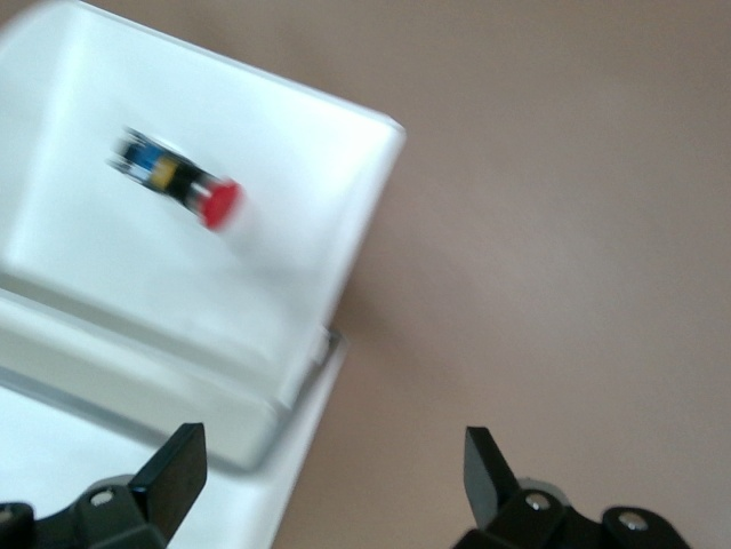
<question>How far away does the spot at pixel (182, 415) sit from the point where this was shot? No need to be exact.</question>
<answer>about 0.30m</answer>
<question>Need to know how much deeper the spot at pixel (313, 41) is than the spot at pixel (306, 205). No need to be exact.</question>
<answer>about 0.11m</answer>
<question>Compute the depth of the spot at pixel (362, 442) in camera coordinates. No need to be exact.</question>
<answer>about 0.48m</answer>
<question>Camera distance of the spot at pixel (184, 332)? No need to be exact.</question>
<answer>about 0.34m</answer>
<question>Quick one: depth of the spot at pixel (615, 125)? No need to be exact.</question>
<answer>about 0.42m</answer>
<question>How far into the scene is the spot at pixel (252, 114), counting from the camera? No need to be exact.</question>
<answer>about 0.32m</answer>
<question>How far is the spot at pixel (184, 332) located from the spot at pixel (252, 114)? No need to be exact.</question>
<answer>about 0.17m</answer>
<question>Next, the distance between the spot at pixel (313, 41) and the spot at pixel (182, 415). No need to be exact.</question>
<answer>about 0.37m</answer>
